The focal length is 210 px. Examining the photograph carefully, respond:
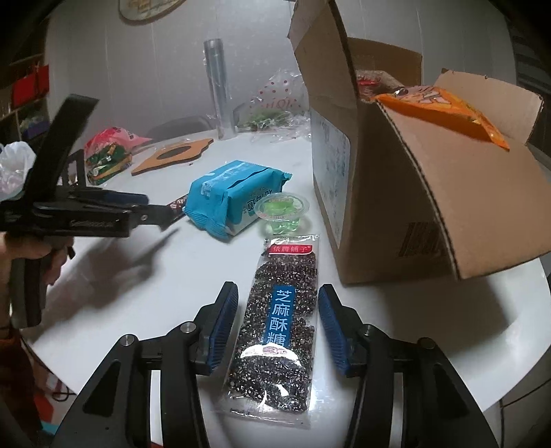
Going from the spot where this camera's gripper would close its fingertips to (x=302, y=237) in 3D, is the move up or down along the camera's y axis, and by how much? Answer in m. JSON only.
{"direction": "up", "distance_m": 0.034}

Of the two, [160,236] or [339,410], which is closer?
[339,410]

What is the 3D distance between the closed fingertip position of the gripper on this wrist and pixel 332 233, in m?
0.063

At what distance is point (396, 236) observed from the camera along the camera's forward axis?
104mm

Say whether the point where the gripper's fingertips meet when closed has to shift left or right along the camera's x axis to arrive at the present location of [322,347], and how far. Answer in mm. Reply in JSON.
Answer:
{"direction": "right", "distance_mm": 26}

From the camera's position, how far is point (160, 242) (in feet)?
0.647

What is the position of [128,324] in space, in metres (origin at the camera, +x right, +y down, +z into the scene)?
(-0.111, 0.068, 0.121)

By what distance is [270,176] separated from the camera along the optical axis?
20.0 cm

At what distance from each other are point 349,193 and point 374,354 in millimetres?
75

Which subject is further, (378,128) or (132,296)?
(132,296)

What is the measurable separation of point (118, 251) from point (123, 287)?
65mm

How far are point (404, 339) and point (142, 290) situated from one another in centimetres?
19.6

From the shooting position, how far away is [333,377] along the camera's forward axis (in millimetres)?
92

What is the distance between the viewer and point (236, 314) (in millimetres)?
129

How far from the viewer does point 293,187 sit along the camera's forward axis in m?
0.262

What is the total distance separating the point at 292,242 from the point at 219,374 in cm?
10.8

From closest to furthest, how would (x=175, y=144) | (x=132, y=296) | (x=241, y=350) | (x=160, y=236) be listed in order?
(x=241, y=350) < (x=132, y=296) < (x=160, y=236) < (x=175, y=144)

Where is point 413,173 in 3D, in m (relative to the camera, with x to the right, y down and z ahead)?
(0.062, -0.027, 0.078)

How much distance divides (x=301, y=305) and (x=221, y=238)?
103 millimetres

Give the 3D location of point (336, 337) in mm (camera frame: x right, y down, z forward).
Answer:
(27, 45, 83)

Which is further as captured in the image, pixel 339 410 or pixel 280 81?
pixel 280 81

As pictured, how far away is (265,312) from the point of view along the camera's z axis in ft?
0.377

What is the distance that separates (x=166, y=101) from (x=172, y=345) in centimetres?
135.9

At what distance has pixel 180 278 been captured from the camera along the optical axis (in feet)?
0.516

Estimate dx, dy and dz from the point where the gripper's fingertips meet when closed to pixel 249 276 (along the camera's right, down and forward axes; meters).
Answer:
(-0.020, -0.005, 0.026)

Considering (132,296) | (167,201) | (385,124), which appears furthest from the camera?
(167,201)

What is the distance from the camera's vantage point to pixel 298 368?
0.290 feet
